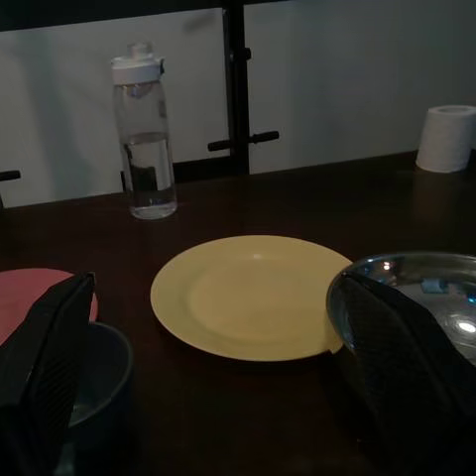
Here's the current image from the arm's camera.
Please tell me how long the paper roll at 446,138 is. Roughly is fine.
0.11 meters
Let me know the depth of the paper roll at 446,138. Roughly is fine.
0.63 meters
